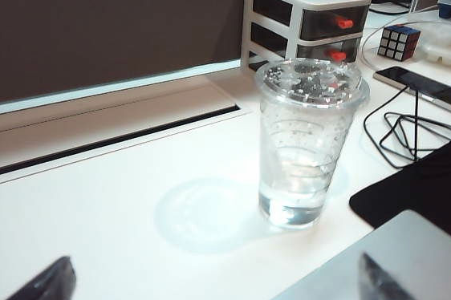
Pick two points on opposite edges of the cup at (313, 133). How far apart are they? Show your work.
Real size ≈ 15.2 cm
Edges: (311, 60), (316, 218)
Size in pixels = sqrt((316 - 311)^2 + (218 - 60)^2) = 158 px
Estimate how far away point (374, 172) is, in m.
0.440
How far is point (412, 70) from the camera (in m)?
0.730
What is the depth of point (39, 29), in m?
0.461
